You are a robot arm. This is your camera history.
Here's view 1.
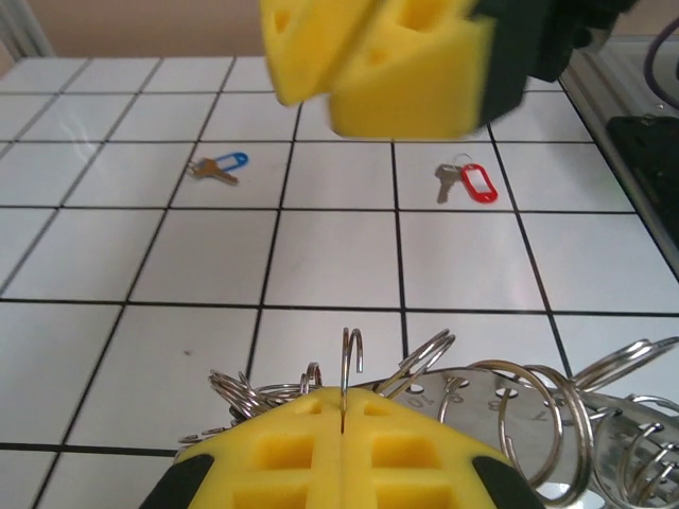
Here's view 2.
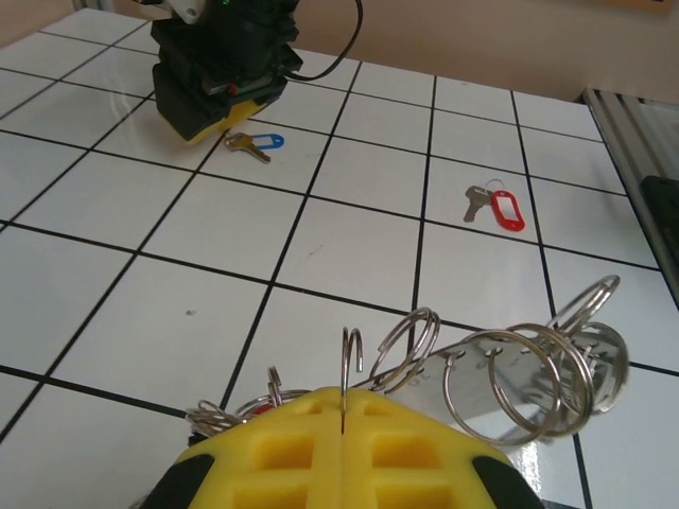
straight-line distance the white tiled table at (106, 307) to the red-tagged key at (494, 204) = 32 centimetres
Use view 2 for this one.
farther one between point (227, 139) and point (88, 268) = point (227, 139)
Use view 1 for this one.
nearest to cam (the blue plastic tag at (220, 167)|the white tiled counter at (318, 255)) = the white tiled counter
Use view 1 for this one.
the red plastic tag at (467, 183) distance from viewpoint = 37 centimetres
